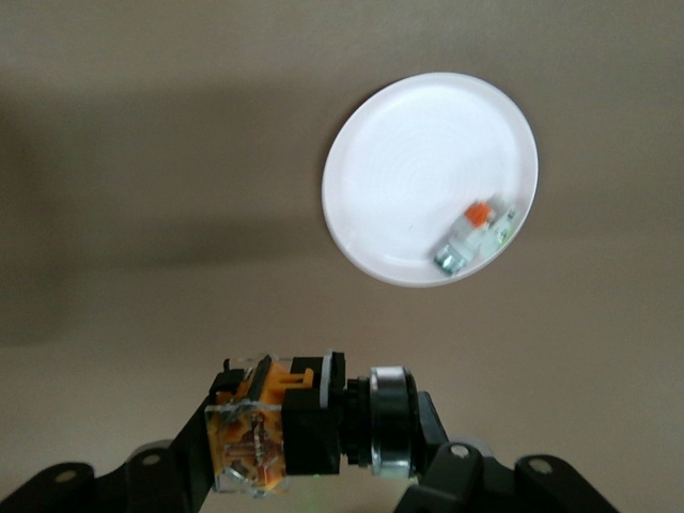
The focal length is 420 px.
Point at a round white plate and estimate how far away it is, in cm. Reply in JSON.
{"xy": [440, 143], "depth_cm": 35.0}
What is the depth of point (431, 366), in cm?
45.8
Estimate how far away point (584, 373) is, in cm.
47.4
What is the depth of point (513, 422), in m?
0.503
